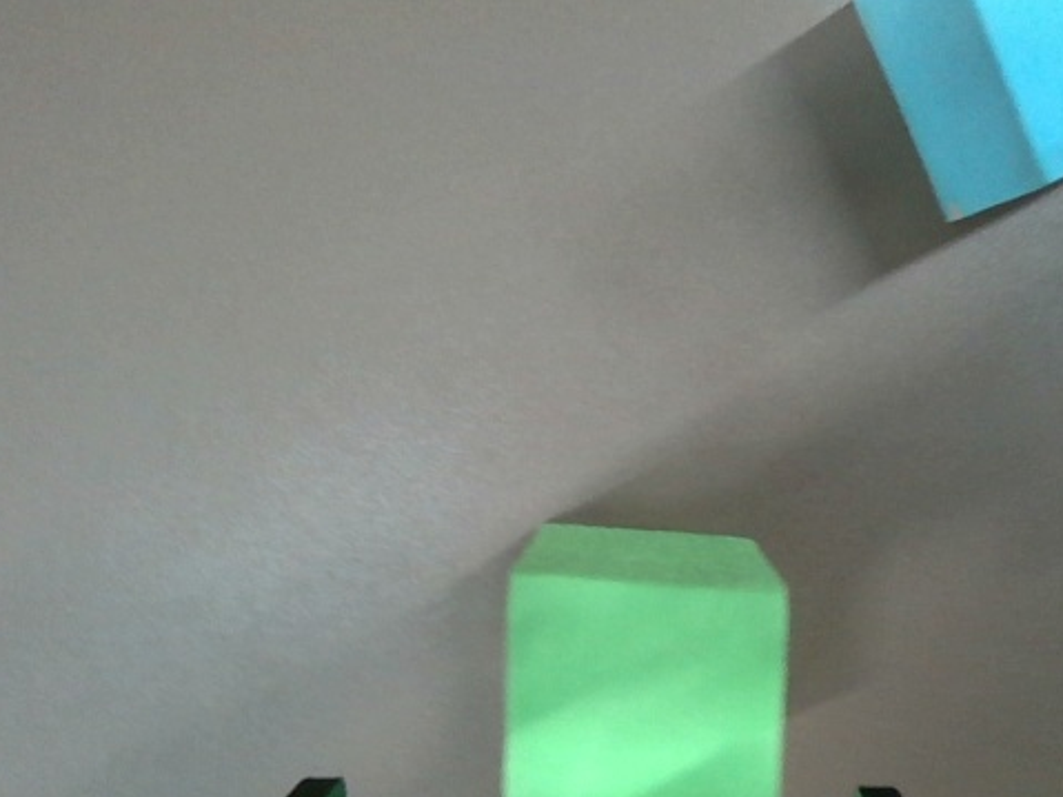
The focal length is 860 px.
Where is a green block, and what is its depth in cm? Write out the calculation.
Location: (644, 693)
Opposite edges: (509, 676), (783, 692)
Span in pixels = √((783 − 509)² + (692 − 676)²) = 274 px
Actual span ≈ 5.9 cm
Depth = focal length × actual span ÷ span in pixels = 860 × 5.9 ÷ 274 = 18.5 cm
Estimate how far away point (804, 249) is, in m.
0.228
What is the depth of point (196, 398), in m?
0.235
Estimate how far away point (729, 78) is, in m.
0.221
